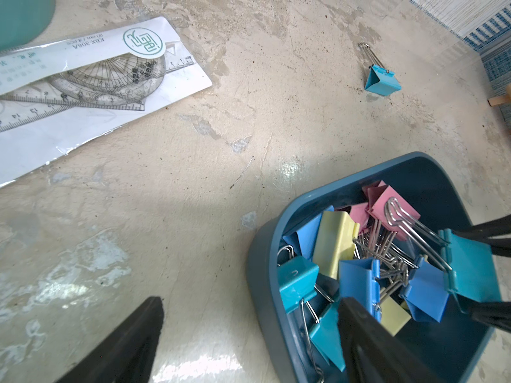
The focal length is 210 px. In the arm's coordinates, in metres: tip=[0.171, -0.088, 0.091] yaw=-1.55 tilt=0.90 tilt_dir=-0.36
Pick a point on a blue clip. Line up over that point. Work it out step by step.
Blue clip: at (359, 272)
Where the gripper would land: (213, 292)
Error right in the picture ≈ 0.092 m
Error up in the picture ≈ 0.013 m
Picture right, in the arm's axes = (cos(yaw), sin(yaw)) = (cos(-1.55), sin(-1.55)) = (0.021, -1.000)
Picture up, in the arm's axes = (-sin(yaw), cos(yaw)) = (1.000, 0.021)
Move = error right · picture right + error up · picture up = 0.092 · (0.021, -1.000) + 0.013 · (1.000, 0.021) = (0.015, -0.092) m
Target = tip + move = (0.171, -0.088) + (0.015, -0.092) = (0.186, -0.180) m
Length of the move = √(0.015² + (-0.092)²) = 0.093 m
Already lined up (within 0.02 m)? 0.093 ≥ 0.02, so no
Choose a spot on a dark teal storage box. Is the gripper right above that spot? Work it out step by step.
Dark teal storage box: at (449, 343)
Where the gripper would land: (213, 292)
Error right in the picture ≈ 0.197 m
Error up in the picture ≈ -0.042 m
Picture right, in the arm's axes = (cos(yaw), sin(yaw)) = (cos(-1.55), sin(-1.55)) = (0.021, -1.000)
Picture up, in the arm's axes = (-sin(yaw), cos(yaw)) = (1.000, 0.021)
Move = error right · picture right + error up · picture up = 0.197 · (0.021, -1.000) + (-0.042) · (1.000, 0.021) = (-0.038, -0.198) m
Target = tip + move = (0.171, -0.088) + (-0.038, -0.198) = (0.133, -0.286) m
Length of the move = √((-0.038)² + (-0.198)²) = 0.202 m
Lined up (within 0.02 m)? 0.202 ≥ 0.02, so no
